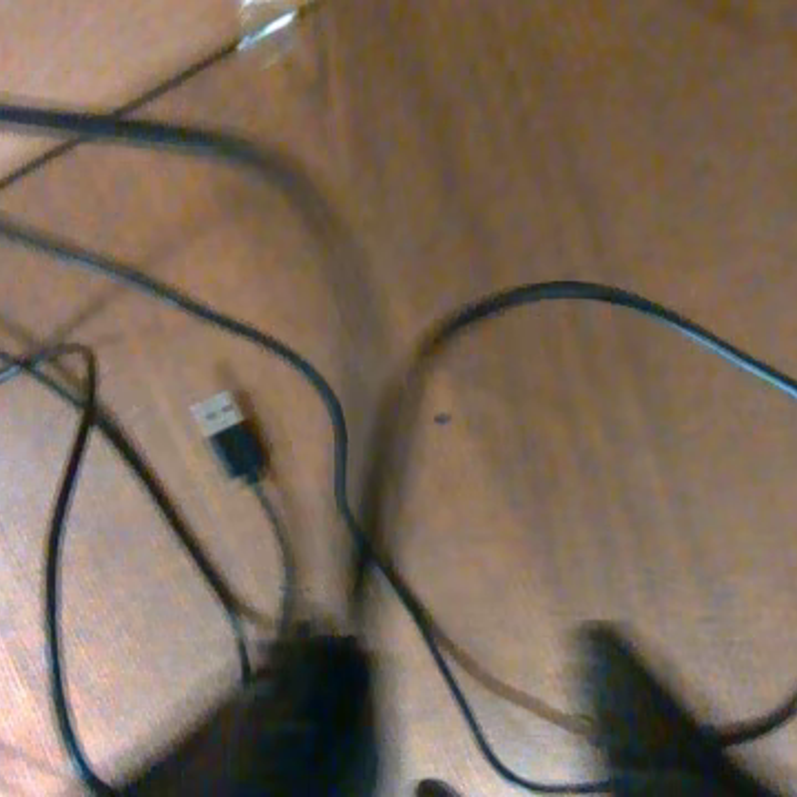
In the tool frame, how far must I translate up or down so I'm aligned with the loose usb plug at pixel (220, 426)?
down 51 mm
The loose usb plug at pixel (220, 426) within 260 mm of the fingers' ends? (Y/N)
Y
